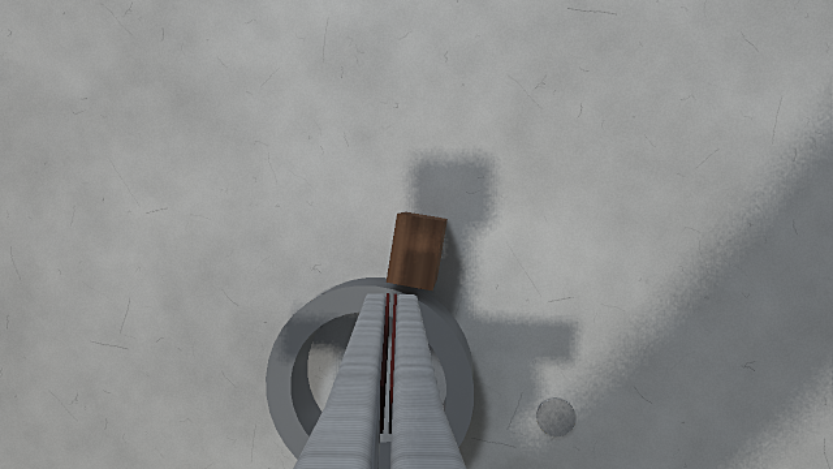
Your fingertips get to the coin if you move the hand 77 millimeters right, 127 millimeters down and 79 millimeters forward.
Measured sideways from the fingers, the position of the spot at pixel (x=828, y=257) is 199 millimeters right.
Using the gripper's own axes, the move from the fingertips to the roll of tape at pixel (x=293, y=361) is 52 millimeters left, 95 millimeters down and 87 millimeters forward.
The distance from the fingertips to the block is 105 millimeters.
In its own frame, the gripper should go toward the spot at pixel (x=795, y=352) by 187 millimeters right and 89 millimeters down.
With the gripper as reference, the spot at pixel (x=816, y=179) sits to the right.
